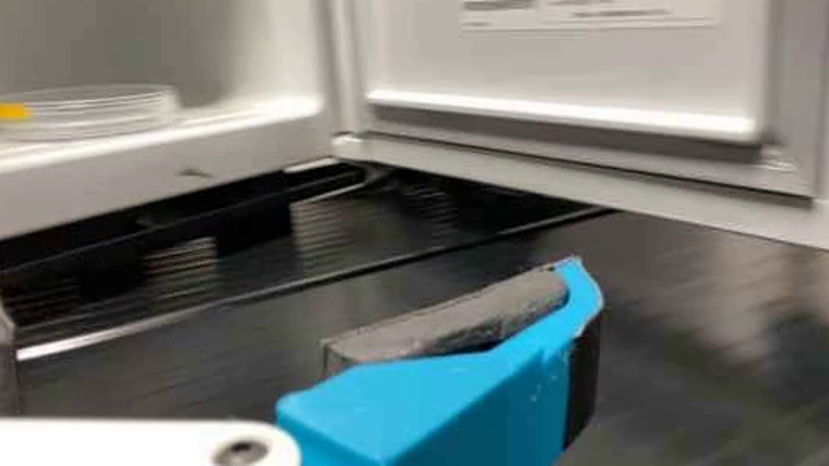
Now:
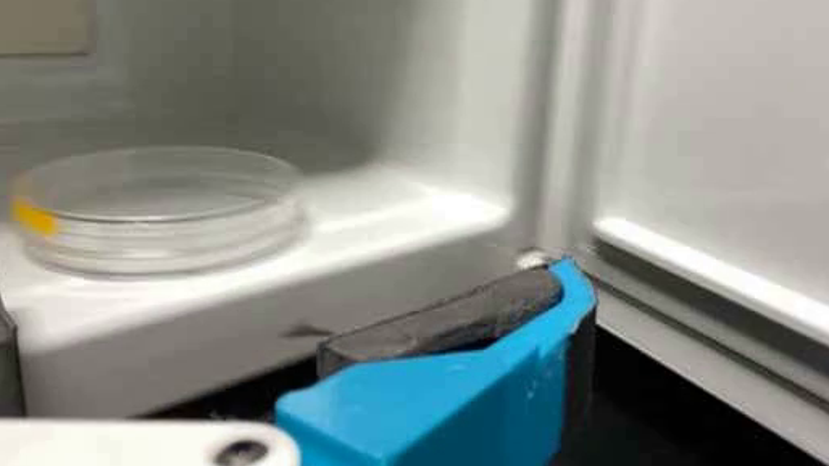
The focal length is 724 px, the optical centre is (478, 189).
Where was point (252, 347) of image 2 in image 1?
[159, 182]
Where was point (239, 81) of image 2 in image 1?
[108, 67]
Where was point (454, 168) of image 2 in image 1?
[278, 87]
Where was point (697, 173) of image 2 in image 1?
[410, 48]
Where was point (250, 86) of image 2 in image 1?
[118, 69]
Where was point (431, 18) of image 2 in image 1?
out of view
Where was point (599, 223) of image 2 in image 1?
[370, 95]
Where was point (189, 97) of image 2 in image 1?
[70, 83]
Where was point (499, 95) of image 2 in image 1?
[297, 30]
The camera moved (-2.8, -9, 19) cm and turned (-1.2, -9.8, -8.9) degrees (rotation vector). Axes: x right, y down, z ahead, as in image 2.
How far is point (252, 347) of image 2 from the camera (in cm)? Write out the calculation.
Match in image 1: (159, 182)
Lens distortion: small
Corrected for the turn = (159, 182) rotated by (1.2, 9.8, 8.9) degrees = (303, 130)
Shift in y = 130 - 347 = -217 px
Pixels from centre = 130 - 189 = -59 px
Depth = (focal length * move down - pixels from centre * move ahead) / shift = (724 * (-9) - (-59) * 19) / (-217) = (-6516 - (-1121)) / (-217) = -5395 / (-217) = 24.9 cm
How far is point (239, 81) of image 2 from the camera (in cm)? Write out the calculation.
Match in image 1: (108, 67)
Lens distortion: small
Corrected for the turn = (108, 67) rotated by (1.2, 9.8, 8.9) degrees = (274, 17)
Shift in y = 17 - 81 = -64 px
Pixels from centre = 17 - 189 = -172 px
Depth = (focal length * move down - pixels from centre * move ahead) / shift = (724 * (-9) - (-172) * 19) / (-64) = (-6516 - (-3268)) / (-64) = -3248 / (-64) = 50.8 cm
